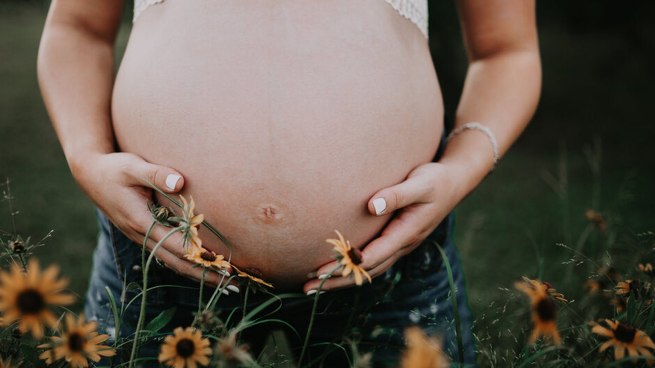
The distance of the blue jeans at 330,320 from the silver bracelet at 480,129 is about 27.4 centimetres.
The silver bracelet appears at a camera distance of 68.8 centimetres.
